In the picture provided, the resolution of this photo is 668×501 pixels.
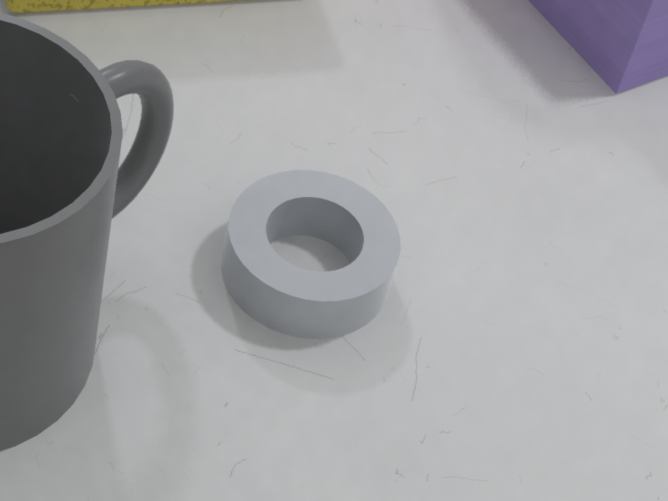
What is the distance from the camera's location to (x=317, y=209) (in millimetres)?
626

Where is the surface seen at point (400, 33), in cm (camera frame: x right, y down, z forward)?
(2.5, -8.1, 71.2)

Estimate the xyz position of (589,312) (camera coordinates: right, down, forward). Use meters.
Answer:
(0.085, 0.021, 0.636)

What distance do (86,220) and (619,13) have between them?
0.26 m

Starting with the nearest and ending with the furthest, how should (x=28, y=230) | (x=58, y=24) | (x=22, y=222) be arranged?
(x=28, y=230), (x=22, y=222), (x=58, y=24)

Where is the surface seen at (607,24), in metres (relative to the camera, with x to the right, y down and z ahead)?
(0.101, -0.083, 0.700)

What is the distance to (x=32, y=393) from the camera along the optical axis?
54.7cm

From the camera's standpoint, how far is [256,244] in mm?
604

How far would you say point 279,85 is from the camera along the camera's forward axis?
68.2 cm

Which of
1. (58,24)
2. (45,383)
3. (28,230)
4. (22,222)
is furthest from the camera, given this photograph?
(58,24)

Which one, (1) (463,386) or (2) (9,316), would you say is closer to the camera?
(2) (9,316)

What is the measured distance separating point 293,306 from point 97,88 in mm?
104

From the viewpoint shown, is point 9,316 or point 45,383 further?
point 45,383

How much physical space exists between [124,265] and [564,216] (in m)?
0.16

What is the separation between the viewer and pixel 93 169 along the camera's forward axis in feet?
1.81

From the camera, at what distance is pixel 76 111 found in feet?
1.80

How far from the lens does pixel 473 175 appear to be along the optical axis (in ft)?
2.19

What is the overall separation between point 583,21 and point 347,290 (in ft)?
0.57

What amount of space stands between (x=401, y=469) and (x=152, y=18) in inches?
8.19

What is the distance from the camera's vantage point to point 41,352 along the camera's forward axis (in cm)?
53.4

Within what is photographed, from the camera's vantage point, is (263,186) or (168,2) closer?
(263,186)

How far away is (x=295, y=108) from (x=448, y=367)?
4.77 inches

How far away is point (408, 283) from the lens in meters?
0.63
